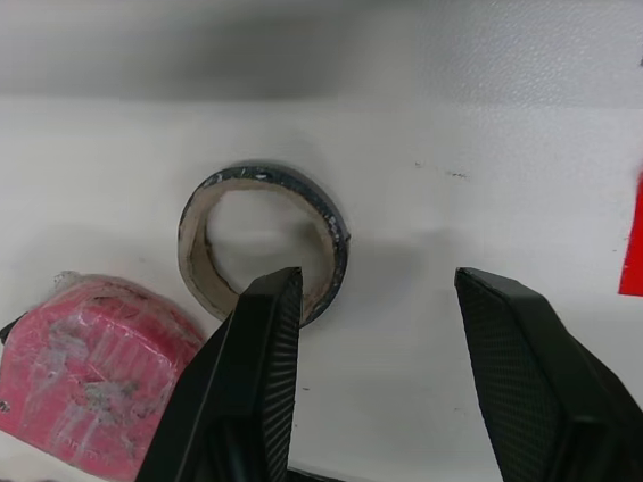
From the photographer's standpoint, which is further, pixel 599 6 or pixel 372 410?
pixel 372 410

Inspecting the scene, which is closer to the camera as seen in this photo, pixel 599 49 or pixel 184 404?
pixel 184 404

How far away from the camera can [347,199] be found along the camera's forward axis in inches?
3.99

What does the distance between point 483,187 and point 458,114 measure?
1.7cm

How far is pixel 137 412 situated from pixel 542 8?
5.12 inches

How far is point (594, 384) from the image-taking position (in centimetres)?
5.9

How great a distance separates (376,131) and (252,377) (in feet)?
0.189

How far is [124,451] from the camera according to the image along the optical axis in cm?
12.0

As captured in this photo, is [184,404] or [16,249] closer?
[184,404]

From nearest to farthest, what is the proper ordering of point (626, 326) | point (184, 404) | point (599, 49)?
point (184, 404) → point (599, 49) → point (626, 326)

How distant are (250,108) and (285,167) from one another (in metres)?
0.015

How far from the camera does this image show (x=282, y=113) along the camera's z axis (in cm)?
9.6

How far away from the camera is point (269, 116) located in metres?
0.097

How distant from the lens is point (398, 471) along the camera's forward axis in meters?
0.125

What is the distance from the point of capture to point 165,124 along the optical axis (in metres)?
0.102

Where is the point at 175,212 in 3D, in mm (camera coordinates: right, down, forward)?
(-35, -7, 109)

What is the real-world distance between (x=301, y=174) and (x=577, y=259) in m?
0.065

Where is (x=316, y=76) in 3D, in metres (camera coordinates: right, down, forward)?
(-0.001, -0.034, 0.093)

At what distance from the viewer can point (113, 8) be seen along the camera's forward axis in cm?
9.3

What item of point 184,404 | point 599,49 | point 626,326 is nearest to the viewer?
point 184,404

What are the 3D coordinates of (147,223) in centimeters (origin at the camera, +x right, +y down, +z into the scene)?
(-4.3, -0.4, 11.2)

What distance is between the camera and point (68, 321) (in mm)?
111

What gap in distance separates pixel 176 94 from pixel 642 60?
9.4 cm
